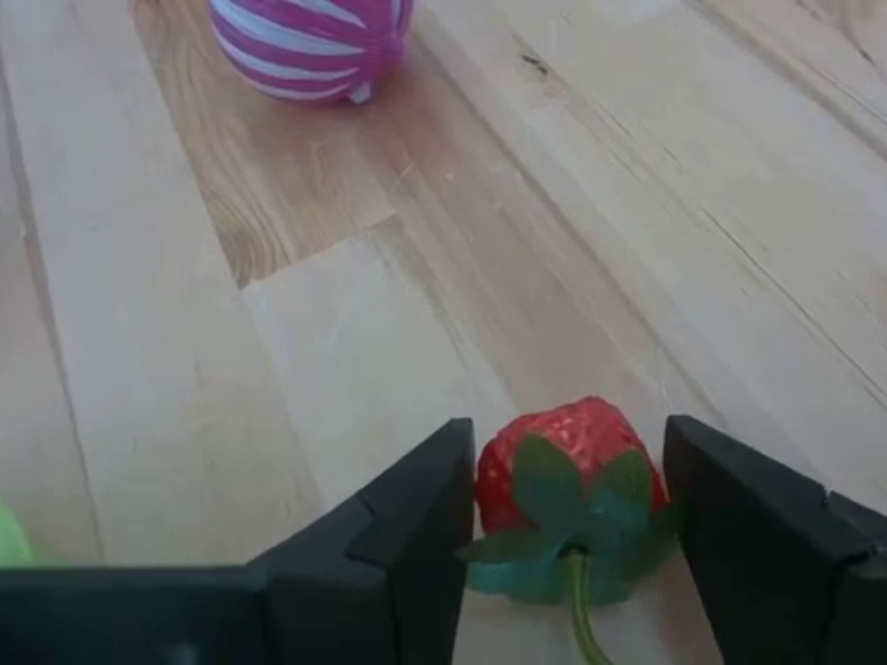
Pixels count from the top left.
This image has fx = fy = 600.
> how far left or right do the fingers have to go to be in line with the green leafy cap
Left 0.1 in
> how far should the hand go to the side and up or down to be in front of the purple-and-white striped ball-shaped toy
Left 2.4 in, up 2.8 in
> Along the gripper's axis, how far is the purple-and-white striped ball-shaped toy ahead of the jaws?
2.7 in
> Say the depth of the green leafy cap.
3.6 in
